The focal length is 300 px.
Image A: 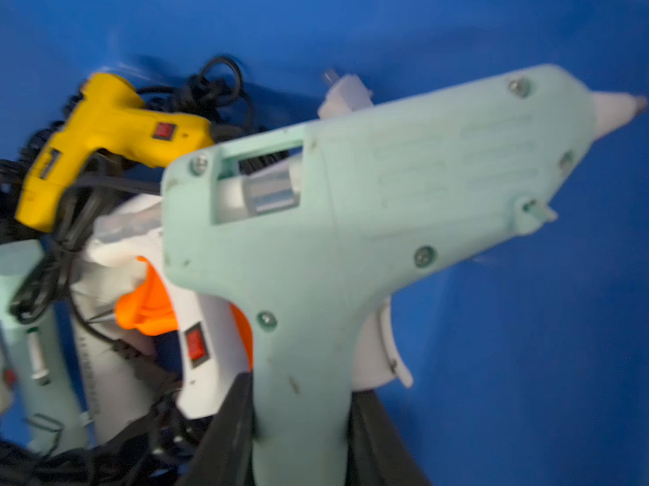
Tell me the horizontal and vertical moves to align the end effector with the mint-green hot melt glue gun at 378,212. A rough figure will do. The move is 2 centimeters to the right and 6 centimeters up.
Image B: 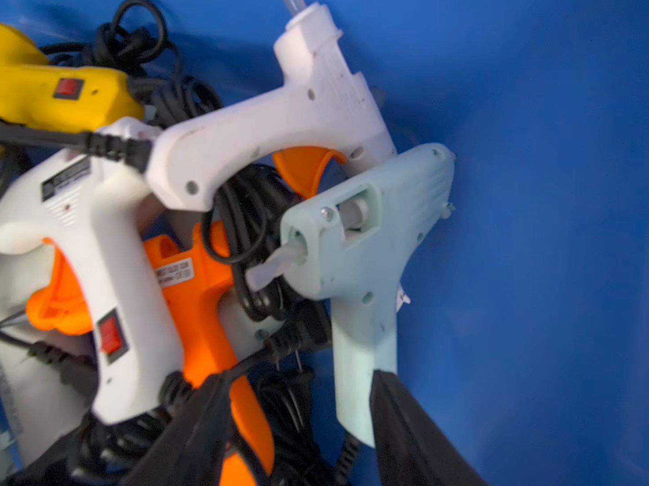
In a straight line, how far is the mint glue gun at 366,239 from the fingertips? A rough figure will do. Roughly 5 centimeters.
